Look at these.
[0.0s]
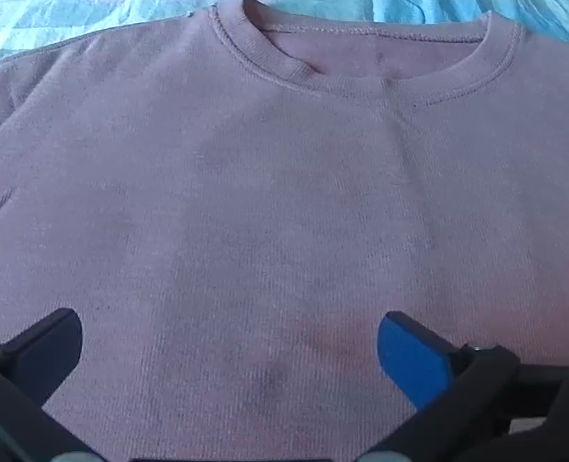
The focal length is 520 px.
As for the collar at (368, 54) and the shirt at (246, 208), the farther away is the collar.
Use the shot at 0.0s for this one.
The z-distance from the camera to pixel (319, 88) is 0.281 m.
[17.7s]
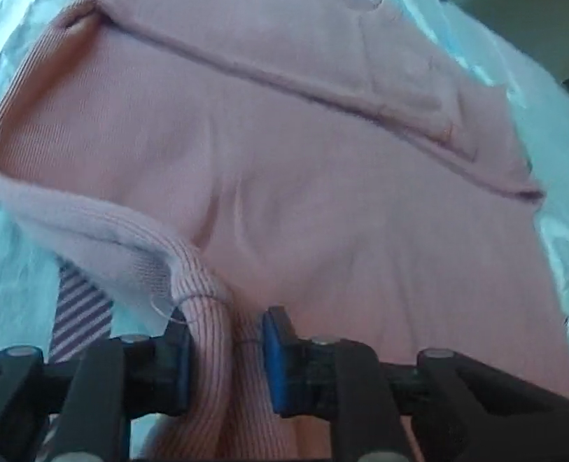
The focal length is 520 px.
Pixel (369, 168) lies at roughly 0.385 m from the camera.
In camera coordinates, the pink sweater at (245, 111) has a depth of 0.336 m.
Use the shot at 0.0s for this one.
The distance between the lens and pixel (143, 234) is 0.227 m.
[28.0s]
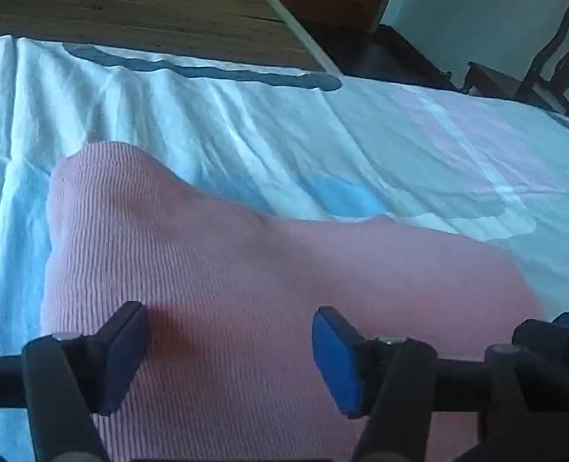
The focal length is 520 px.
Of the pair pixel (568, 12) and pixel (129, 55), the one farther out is pixel (568, 12).
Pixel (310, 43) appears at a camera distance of 1.533 m.
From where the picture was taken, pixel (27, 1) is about 1.180 m away.
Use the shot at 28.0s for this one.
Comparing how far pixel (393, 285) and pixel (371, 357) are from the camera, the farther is pixel (393, 285).
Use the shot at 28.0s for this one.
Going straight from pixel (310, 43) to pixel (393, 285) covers 1.424 m.
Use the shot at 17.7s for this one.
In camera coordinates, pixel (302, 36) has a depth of 0.417 m.
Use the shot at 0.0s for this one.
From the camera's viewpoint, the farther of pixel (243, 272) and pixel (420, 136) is pixel (420, 136).
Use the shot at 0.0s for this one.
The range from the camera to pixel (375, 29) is 0.306 m.
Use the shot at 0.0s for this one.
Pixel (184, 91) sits 0.277 m from the camera.
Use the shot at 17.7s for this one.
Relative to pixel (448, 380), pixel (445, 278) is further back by 0.284 m.
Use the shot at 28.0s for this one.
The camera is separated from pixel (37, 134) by 0.283 m.
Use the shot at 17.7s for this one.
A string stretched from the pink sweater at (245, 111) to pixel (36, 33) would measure 0.143 m.
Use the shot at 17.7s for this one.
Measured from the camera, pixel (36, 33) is 0.266 m away.
